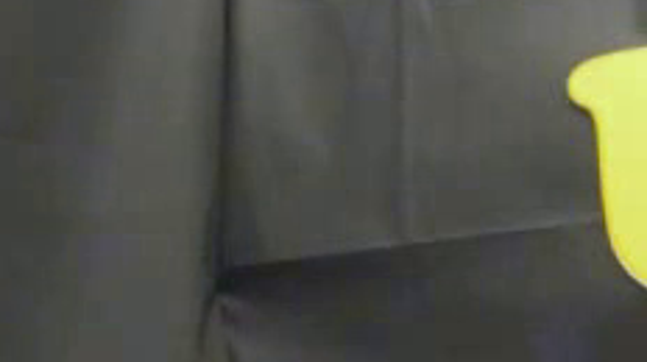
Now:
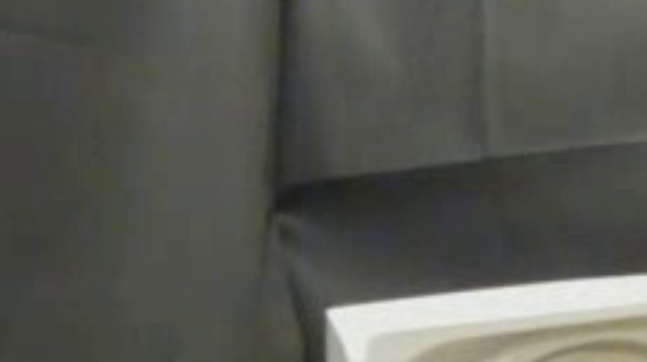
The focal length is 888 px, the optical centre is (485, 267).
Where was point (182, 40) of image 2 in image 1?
[124, 131]
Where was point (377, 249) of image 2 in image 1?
[309, 330]
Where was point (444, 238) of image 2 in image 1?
[367, 317]
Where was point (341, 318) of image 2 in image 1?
out of view
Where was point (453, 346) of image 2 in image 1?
out of view
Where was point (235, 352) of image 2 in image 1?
out of view
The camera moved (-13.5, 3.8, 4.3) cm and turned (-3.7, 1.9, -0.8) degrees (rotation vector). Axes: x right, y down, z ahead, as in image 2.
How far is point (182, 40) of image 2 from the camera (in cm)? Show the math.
In image 1: (124, 131)
Lens distortion: too large to triangulate
Depth ≈ 101.7 cm
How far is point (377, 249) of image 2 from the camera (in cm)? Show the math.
In image 1: (309, 330)
Lens distortion: too large to triangulate
Depth ≈ 108.6 cm
